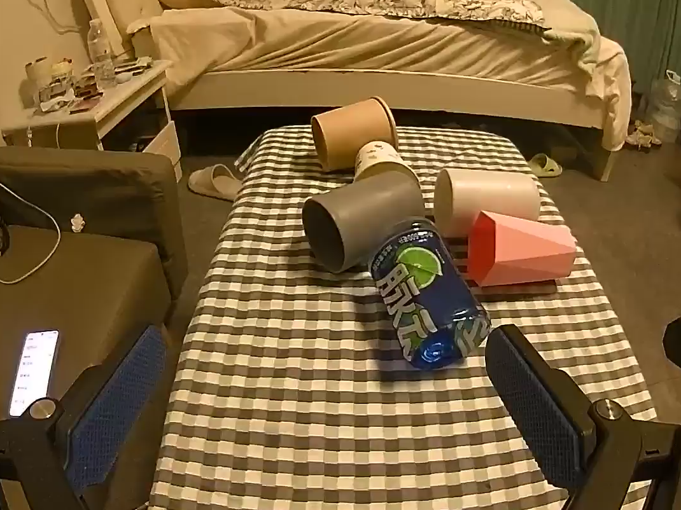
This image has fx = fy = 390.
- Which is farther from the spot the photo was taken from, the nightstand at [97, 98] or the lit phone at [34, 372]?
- The nightstand is farther.
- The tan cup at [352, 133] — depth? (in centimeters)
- Depth: 45.6 cm.
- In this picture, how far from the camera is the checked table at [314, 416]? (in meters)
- About 0.248 m.
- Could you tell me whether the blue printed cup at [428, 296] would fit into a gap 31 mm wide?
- nope
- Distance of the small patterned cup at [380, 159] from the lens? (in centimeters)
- 39.3 cm.
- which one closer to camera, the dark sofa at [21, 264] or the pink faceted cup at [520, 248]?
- I'd say the pink faceted cup.
